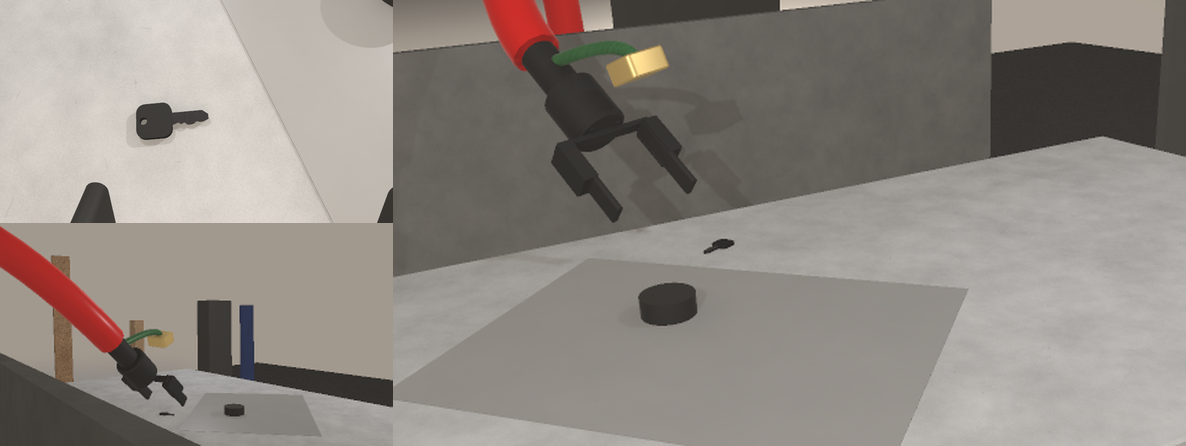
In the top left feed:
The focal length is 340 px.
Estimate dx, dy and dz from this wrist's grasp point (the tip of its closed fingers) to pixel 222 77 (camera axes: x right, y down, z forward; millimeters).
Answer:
(-1, -52, 73)

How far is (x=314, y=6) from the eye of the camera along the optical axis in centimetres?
19.7

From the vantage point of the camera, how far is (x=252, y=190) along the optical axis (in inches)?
6.62

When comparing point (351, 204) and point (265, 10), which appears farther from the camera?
point (265, 10)

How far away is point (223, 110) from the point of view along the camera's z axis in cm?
18.3

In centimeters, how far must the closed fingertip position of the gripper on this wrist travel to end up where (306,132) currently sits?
7.4

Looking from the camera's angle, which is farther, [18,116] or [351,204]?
[18,116]

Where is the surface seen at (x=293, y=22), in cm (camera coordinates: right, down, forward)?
(5.5, -5.0, 19.5)

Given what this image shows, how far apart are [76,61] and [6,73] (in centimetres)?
4.2

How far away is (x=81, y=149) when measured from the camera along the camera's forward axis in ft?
0.599

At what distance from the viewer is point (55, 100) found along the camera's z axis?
193 millimetres

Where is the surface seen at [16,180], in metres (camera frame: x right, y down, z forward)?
(-0.095, 0.036, 0.180)

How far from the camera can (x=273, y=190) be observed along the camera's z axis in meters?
0.167

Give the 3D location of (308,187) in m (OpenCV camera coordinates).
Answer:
(0.055, 0.037, 0.166)

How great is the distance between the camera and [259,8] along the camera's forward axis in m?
0.200

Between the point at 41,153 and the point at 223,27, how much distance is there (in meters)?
0.123

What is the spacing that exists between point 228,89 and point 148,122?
0.155 feet

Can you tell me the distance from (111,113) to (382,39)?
0.154 meters

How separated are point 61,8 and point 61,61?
37 mm

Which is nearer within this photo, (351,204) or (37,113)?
(351,204)

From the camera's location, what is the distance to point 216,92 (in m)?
0.186

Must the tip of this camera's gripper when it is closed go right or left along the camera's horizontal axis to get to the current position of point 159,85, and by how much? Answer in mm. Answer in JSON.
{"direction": "left", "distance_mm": 37}

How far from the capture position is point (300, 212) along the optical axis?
0.163 m

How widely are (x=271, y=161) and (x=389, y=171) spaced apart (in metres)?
0.056
